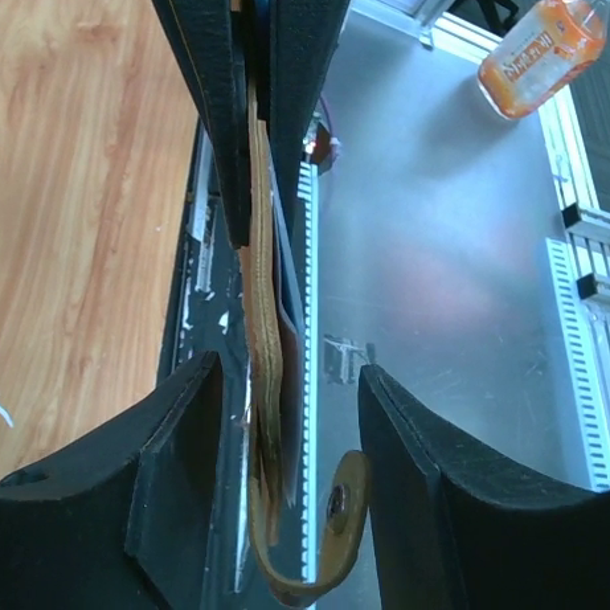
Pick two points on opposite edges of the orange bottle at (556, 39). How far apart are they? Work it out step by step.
Physical size: about 10.1 cm
Endpoints: (531, 9), (582, 70)
Size in pixels = sqrt((582 - 531)^2 + (70 - 9)^2) = 80 px
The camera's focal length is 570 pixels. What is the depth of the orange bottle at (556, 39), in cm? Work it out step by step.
Distance = focal length * physical size / size in pixels = 570 * 10.1 / 80 = 72.0 cm
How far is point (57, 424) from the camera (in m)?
0.421
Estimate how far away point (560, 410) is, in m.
0.643
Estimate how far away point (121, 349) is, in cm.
46.2
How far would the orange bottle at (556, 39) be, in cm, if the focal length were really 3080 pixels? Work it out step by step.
Distance = focal length * physical size / size in pixels = 3080 * 10.1 / 80 = 388.9 cm
